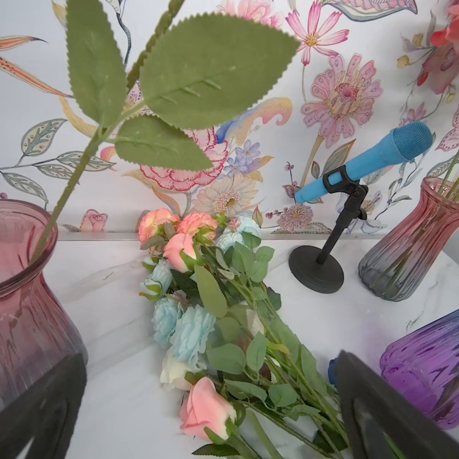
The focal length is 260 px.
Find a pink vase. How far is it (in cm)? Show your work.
Location: (395, 266)
Edges: (368, 288), (452, 201)
Size in the image = √((452 − 368)² + (288 − 201)²) = 121 px
Actual size ≈ 20.3 cm
Distance = focal length × actual size ÷ size in the image = 260 × 20.3 ÷ 121 = 43.6 cm
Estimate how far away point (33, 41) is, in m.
0.335
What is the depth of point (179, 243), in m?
0.362
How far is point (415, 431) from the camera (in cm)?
6.1
